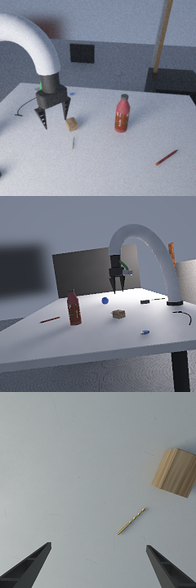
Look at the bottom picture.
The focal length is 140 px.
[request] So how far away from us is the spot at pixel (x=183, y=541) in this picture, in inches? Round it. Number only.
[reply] 9
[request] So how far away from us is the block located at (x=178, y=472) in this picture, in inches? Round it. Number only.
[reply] 7
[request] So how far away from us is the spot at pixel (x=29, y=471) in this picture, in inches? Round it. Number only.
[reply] 8
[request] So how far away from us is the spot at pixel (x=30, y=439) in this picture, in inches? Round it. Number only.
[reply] 8
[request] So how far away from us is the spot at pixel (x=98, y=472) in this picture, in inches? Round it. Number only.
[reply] 8
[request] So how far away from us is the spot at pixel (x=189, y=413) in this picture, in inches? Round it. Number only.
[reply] 7
